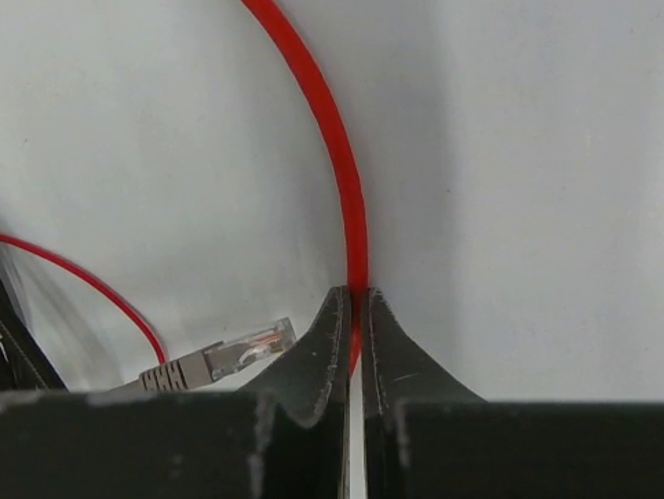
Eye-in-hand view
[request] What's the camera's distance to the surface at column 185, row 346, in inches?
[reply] About 6.8 inches
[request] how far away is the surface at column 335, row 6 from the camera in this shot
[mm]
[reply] About 130 millimetres
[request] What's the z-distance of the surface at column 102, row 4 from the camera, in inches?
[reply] About 5.6 inches
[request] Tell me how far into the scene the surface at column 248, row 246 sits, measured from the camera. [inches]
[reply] About 6.2 inches
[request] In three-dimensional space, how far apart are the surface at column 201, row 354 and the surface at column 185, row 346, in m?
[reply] About 0.020 metres
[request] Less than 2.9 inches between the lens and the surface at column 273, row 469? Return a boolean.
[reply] True
